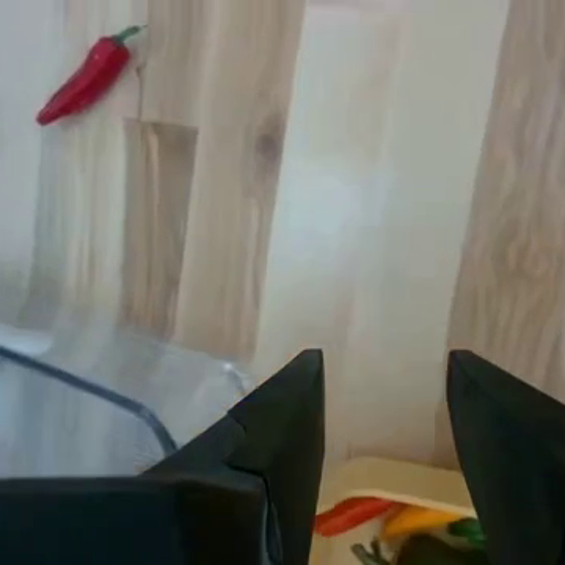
- Would pushing the red chilli toward the gripper mean moving it leftward in the camera's view? Format: JSON
- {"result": "no"}
- To come at the red chilli from its side facing away from the gripper, should you approach it from its left or right, in the camera's view? Format: JSON
- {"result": "left"}
